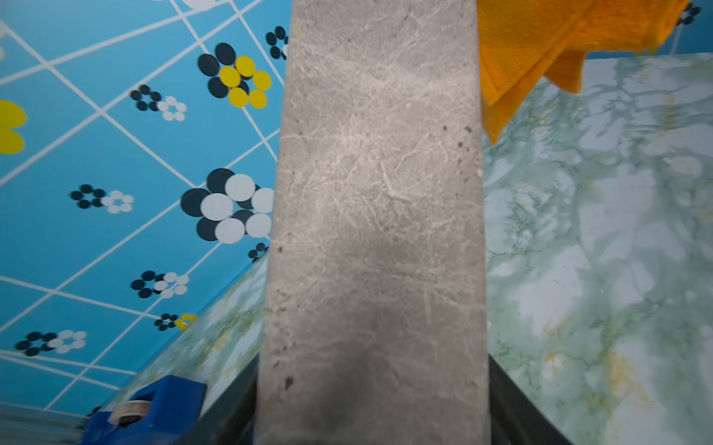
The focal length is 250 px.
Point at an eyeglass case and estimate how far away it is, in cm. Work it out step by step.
Position in the image: (377, 193)
Edges: (273, 222), (484, 222)
Apparent span = 484 - 273 = 211 px
Physical span ≈ 6.3 cm
Depth = focal length · physical span / apparent span = 250 · 6.3 / 211 = 7.5 cm
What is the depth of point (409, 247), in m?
0.07
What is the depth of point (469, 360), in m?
0.07
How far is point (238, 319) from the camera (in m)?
0.47
